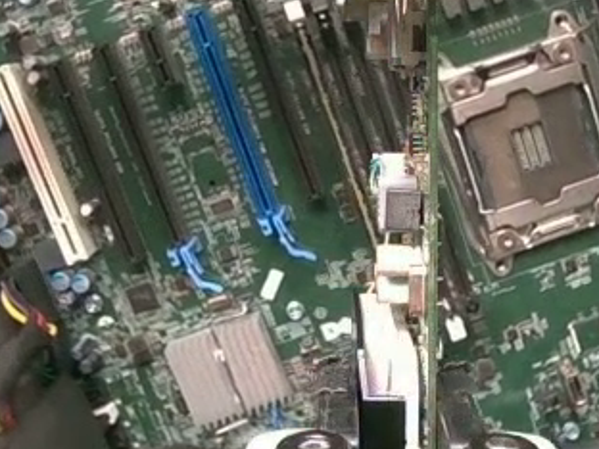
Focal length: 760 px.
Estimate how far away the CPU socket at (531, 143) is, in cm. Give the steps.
Actual size ~ 8.4 cm
Edges: (502, 55), (562, 237)
Size in pixels = sqrt((562 - 502)**2 + (237 - 55)**2) = 192 px
Depth = focal length * actual size / size in pixels = 760 * 8.4 / 192 = 33.2 cm
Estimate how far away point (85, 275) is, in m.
0.325
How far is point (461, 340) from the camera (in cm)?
34.1
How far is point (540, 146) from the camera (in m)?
0.327
